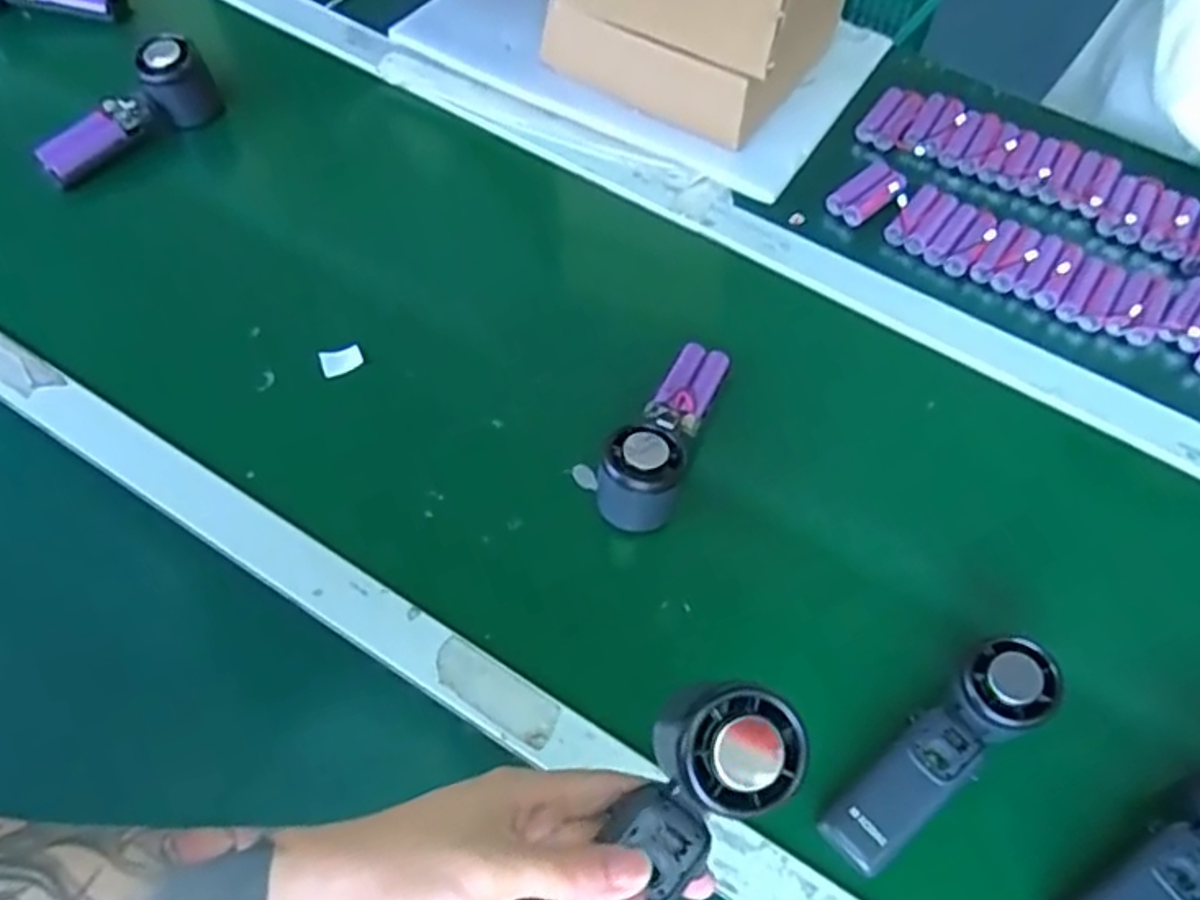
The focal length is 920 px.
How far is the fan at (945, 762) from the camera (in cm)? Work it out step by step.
Endpoints: (840, 856), (1046, 652)
Real size: about 16.9 cm
Apparent size = sqrt((1046 - 840)^2 + (856 - 652)^2) = 290 px
Distance from the camera = focal length * real size / apparent size = 920 * 16.9 / 290 = 53.6 cm
